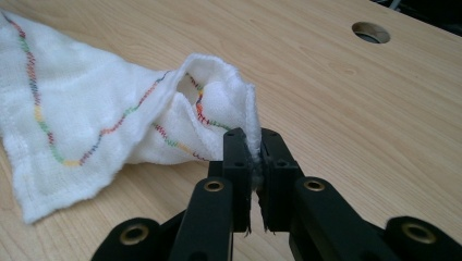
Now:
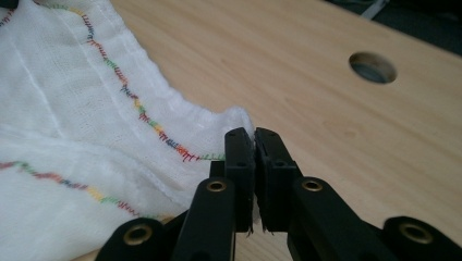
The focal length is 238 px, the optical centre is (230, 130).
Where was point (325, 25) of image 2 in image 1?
[333, 2]
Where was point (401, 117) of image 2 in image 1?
[391, 66]
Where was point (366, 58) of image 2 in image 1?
[367, 28]
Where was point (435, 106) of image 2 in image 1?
[420, 60]
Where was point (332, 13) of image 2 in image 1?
out of view
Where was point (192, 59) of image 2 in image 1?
[226, 17]
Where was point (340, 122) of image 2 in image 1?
[342, 64]
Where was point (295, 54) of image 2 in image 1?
[308, 20]
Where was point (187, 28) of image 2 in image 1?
out of view
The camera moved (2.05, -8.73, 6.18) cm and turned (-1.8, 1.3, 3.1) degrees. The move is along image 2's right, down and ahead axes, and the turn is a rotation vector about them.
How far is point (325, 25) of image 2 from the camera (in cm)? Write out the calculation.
Match in image 1: (333, 2)
Lens distortion: small
Corrected for the turn = (333, 2) rotated by (1.8, -1.3, -3.1) degrees = (321, -12)
Disparity in y = -12 - 25 = -37 px
Pixels from centre = -12 - 130 = -142 px
Depth = (focal length * move down - pixels from centre * move ahead) / disparity = (238 * (-8.73) - (-142) * 6.18) / (-37) = (-2077.74 - (-877.56)) / (-37) = -1200.18 / (-37) = 32.4 cm
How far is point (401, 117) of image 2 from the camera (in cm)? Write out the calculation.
Match in image 1: (391, 66)
Lens distortion: small
Corrected for the turn = (391, 66) rotated by (1.8, -1.3, -3.1) degrees = (381, 50)
Disparity in y = 50 - 117 = -67 px
Pixels from centre = 50 - 130 = -80 px
Depth = (focal length * move down - pixels from centre * move ahead) / disparity = (238 * (-8.73) - (-80) * 6.18) / (-67) = (-2077.74 - (-494.4)) / (-67) = -1583.34 / (-67) = 23.6 cm
